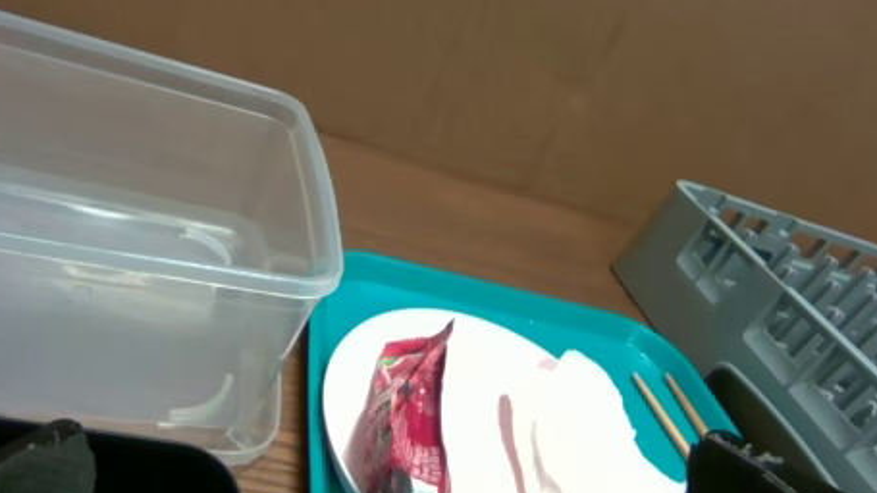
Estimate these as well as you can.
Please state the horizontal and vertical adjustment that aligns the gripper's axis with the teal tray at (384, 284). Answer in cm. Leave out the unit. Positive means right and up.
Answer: [-0.6, -14.9]
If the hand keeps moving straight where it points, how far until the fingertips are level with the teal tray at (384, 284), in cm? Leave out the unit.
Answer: 30.3
